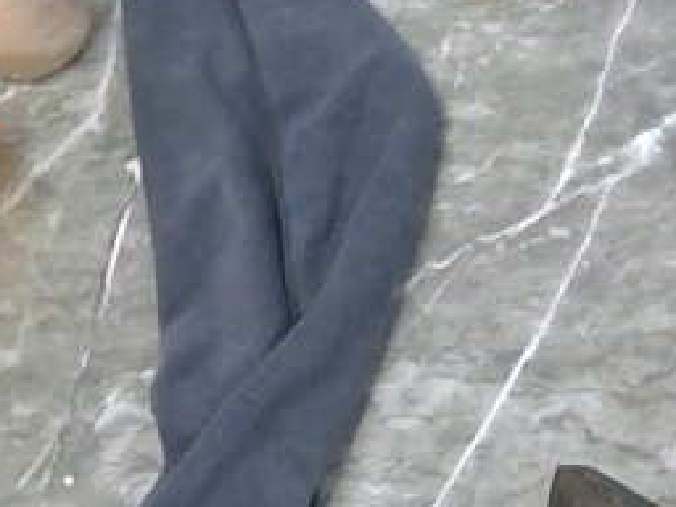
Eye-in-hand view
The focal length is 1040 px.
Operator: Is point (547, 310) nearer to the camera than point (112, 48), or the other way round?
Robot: Point (547, 310) is the nearer one.
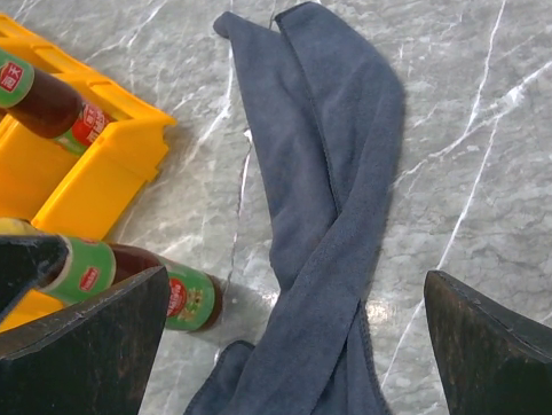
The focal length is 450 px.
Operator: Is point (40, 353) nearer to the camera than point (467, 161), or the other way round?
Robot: Point (40, 353) is the nearer one.
